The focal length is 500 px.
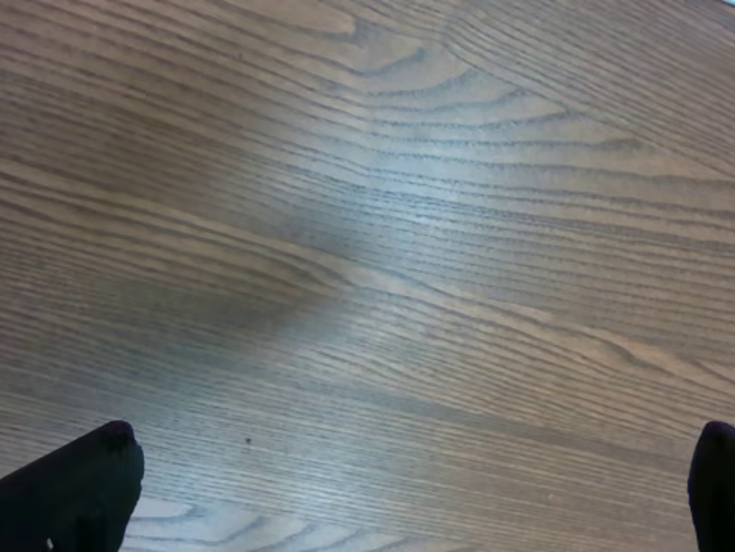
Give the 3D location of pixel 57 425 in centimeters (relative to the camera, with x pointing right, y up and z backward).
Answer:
(-16.5, -8.0, -27.2)

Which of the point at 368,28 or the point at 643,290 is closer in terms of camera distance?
the point at 368,28

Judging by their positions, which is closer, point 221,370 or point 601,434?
point 221,370

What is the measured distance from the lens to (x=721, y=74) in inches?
11.74

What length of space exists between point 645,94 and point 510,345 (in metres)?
0.174

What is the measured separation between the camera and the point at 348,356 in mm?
290

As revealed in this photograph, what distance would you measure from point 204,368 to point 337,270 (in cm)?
9.1

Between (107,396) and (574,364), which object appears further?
(574,364)

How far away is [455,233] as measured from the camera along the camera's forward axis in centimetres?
28.8

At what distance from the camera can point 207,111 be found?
256mm

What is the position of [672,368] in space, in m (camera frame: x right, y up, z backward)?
(0.211, -0.064, -0.330)

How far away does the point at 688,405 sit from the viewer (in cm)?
33.7

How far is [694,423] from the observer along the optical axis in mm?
341

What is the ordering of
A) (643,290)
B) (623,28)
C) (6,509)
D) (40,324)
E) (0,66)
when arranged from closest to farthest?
(6,509)
(0,66)
(40,324)
(623,28)
(643,290)

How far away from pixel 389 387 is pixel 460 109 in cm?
16.5

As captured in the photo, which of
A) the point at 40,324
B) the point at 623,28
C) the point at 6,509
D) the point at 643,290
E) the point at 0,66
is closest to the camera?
the point at 6,509

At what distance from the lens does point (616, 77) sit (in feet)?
0.943

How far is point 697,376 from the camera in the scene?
33.4 centimetres

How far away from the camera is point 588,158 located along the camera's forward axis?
0.293 m

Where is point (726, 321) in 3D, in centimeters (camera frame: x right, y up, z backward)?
(25.0, -3.1, -33.0)

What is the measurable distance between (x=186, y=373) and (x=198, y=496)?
0.246ft

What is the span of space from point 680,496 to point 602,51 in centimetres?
31.5

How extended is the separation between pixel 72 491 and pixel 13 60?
0.243 meters
